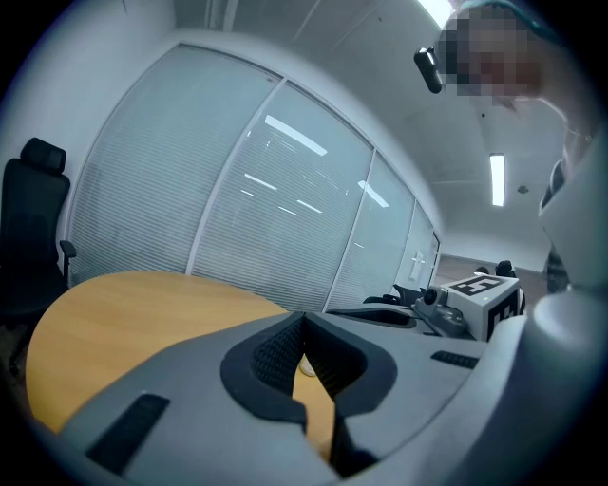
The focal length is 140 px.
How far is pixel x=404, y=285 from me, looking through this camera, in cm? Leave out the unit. 185.5
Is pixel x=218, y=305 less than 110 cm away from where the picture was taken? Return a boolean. True
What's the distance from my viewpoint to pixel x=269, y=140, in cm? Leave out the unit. 83.8
